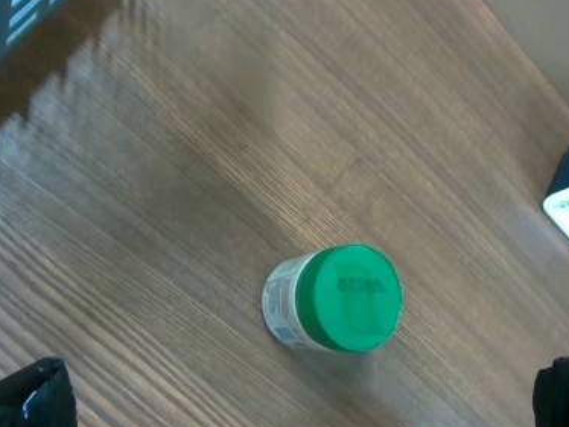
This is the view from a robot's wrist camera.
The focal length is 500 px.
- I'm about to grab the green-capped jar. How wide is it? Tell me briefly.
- Probably around 6.1 cm.
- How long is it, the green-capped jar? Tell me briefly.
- Around 9.7 cm, longest side.
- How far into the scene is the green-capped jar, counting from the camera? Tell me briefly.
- That's 29.7 cm.
